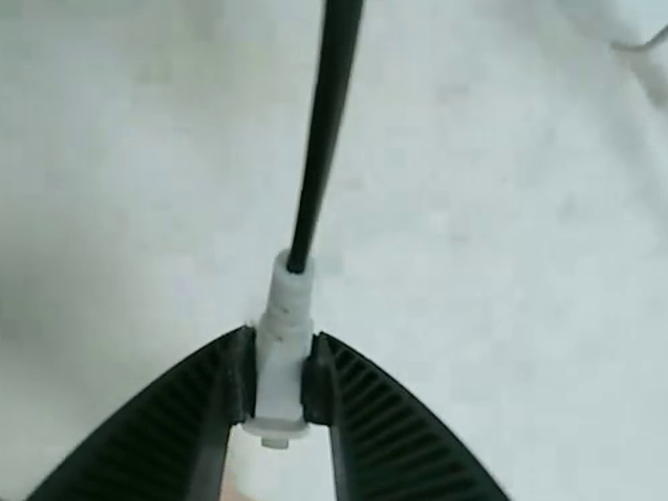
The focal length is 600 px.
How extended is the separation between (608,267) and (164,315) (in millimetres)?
150

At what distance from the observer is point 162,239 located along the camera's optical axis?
198 millimetres

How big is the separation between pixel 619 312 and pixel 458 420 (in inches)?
2.65

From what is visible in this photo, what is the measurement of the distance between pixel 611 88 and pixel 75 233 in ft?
0.56

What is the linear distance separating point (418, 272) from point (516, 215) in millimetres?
36

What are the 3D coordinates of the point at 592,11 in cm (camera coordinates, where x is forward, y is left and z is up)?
(16.2, -6.6, 6.1)

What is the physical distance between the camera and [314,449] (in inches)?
9.20

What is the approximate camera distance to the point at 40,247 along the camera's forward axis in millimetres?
198

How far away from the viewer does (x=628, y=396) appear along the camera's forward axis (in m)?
0.23

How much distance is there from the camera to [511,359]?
0.22 metres

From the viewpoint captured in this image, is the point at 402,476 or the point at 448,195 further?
the point at 448,195

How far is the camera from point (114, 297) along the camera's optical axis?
206 mm

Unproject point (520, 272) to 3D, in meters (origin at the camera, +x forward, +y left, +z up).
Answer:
(0.205, -0.061, -0.007)

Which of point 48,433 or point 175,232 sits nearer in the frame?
point 175,232

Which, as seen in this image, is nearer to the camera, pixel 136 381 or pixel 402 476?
pixel 402 476

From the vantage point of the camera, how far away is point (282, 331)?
0.419ft

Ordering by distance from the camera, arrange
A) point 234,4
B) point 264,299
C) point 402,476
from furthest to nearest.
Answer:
point 264,299
point 234,4
point 402,476

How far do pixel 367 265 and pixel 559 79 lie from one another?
0.08 m

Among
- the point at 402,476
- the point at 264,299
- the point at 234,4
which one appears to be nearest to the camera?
the point at 402,476

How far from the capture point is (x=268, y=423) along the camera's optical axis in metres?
0.13

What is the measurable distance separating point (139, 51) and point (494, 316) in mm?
142

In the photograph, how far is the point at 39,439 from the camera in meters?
0.23

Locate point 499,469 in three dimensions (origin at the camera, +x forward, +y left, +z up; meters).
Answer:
(0.238, -0.064, -0.085)
